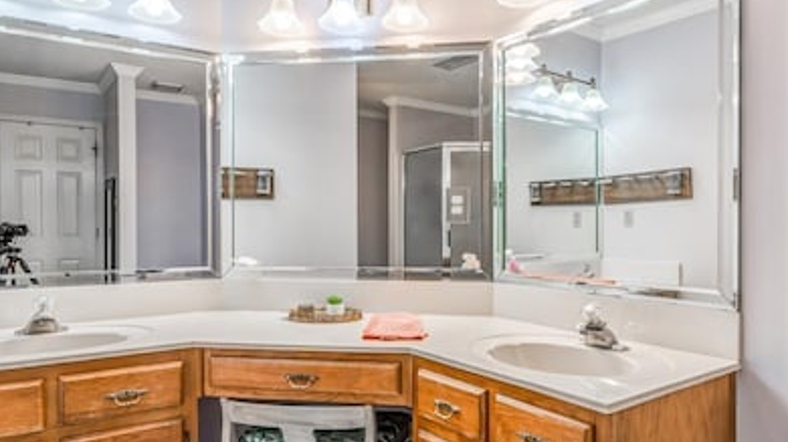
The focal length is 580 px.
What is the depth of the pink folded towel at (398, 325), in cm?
188.8
